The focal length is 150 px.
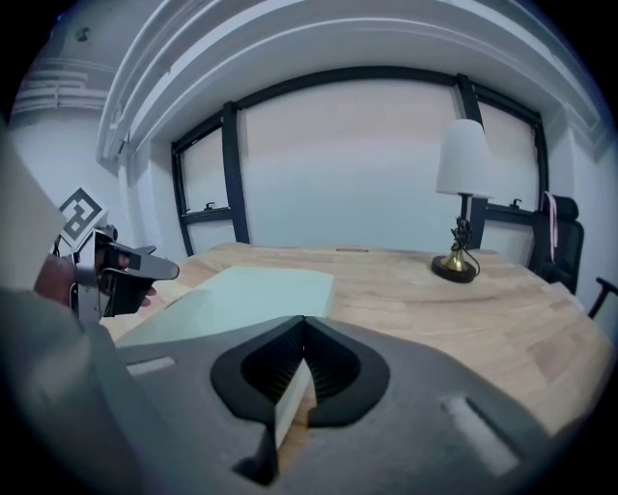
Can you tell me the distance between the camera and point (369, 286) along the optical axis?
299mm

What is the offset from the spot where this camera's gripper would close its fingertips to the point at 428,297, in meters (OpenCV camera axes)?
(0.245, 0.049, 0.126)

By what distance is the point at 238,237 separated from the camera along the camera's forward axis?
1052 mm

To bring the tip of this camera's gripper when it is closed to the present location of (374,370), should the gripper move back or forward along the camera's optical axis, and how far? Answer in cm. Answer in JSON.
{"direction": "back", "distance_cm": 6.1}

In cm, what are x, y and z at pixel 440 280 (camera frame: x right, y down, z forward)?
(31.6, 8.4, 27.2)

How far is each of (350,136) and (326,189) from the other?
0.340 metres

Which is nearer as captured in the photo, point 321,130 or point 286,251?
point 286,251

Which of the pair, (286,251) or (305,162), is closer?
(286,251)

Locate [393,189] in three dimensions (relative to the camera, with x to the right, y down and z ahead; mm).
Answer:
(480, -311, 721)

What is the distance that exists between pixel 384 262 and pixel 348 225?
49.4 centimetres

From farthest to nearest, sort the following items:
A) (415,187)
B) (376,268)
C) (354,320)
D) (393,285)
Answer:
1. (415,187)
2. (376,268)
3. (393,285)
4. (354,320)

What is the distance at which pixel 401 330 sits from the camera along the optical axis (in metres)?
0.179

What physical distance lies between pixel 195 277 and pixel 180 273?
0.333ft

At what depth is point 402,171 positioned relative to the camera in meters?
0.675

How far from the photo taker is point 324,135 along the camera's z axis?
737mm

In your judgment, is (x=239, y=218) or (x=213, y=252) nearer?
(x=213, y=252)

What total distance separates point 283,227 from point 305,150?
0.522 meters

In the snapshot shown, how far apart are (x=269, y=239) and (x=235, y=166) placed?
0.588m

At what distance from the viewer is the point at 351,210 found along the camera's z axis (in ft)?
2.720

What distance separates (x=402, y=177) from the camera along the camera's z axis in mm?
685

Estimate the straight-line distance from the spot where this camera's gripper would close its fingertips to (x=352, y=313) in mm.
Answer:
162

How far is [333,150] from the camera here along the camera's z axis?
29.59 inches

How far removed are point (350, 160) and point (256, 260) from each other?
2.376 ft

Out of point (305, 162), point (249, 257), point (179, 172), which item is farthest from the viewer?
point (179, 172)

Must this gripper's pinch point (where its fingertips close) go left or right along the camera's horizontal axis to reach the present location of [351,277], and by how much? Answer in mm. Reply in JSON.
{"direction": "right", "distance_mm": 114}

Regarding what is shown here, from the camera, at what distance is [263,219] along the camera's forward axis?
1.033 m

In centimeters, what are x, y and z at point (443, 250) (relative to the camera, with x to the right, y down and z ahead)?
(84.4, 3.3, 71.4)
